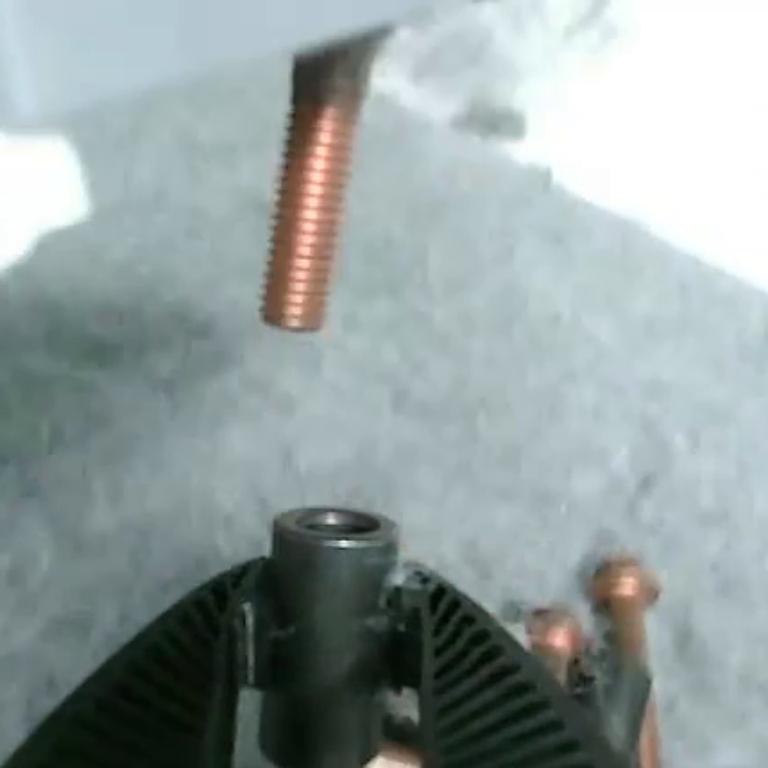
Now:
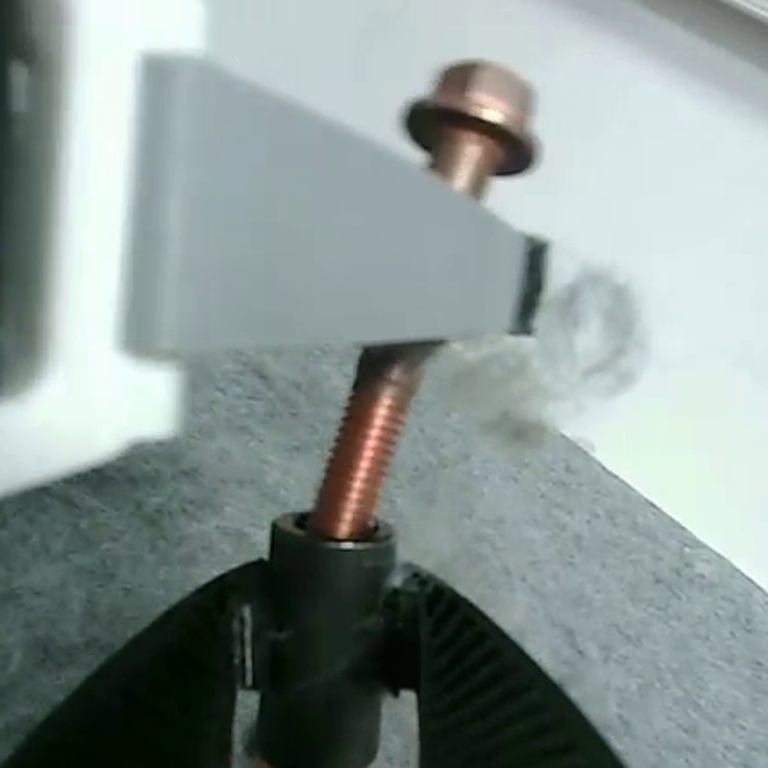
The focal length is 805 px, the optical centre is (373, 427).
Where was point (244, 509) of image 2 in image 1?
[270, 359]
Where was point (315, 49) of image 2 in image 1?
out of view
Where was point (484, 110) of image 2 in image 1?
out of view
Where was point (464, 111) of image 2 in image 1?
out of view
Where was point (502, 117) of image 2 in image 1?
out of view
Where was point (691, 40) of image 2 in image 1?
out of view
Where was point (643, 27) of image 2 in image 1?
out of view
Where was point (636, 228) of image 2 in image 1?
out of view
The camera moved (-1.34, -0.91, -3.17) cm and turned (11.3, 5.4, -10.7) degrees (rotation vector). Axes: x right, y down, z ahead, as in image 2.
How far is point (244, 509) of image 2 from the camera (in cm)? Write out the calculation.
Same point in image 1: (270, 359)
Lens distortion: small
Corrected for the turn = (270, 359) rotated by (-11.3, -5.4, 10.7) degrees = (192, 492)
Parallax in x = 192 - 244 = -52 px
Pixels from centre = 192 - 373 = -181 px
Depth = (focal length × move right - pixels from centre × move ahead) / parallax = (805 × (-1.34) - (-181) × (-3.17)) / (-52) = (-1078.7 - 573.77) / (-52) = -1652.47 / (-52) = 31.8 cm
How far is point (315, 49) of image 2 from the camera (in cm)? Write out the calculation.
Same point in image 1: out of view, so can't triangulate
Estimated depth ≈ 55.6 cm
